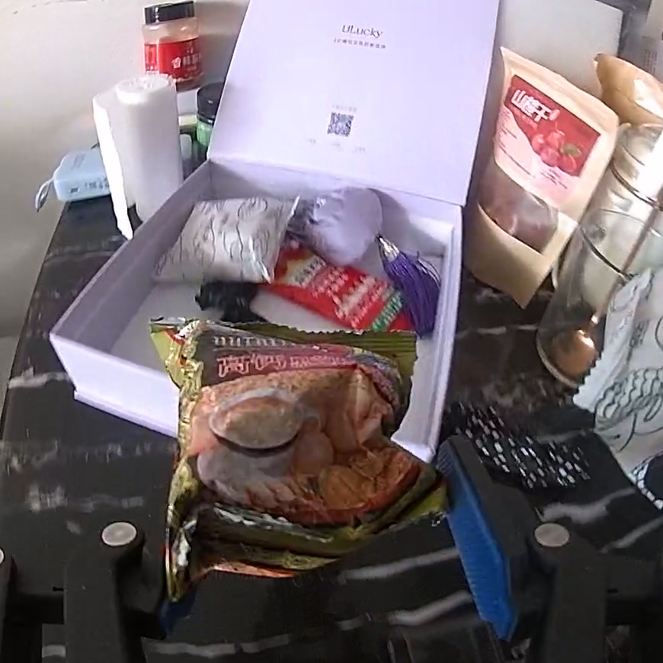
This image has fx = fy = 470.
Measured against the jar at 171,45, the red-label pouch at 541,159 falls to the right in the image.
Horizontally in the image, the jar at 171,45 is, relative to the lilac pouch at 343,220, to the left.
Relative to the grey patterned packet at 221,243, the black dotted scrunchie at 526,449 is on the right in the image.
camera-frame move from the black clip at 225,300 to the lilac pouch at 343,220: 9.2 cm to the right, 7.0 cm up and 4.0 cm forward
